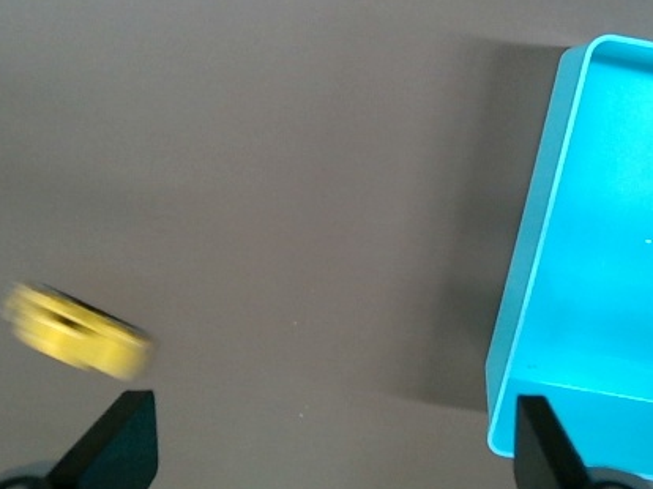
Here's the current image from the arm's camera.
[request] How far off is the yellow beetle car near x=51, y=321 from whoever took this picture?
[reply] 56 cm.
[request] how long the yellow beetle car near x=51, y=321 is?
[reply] 14 cm.
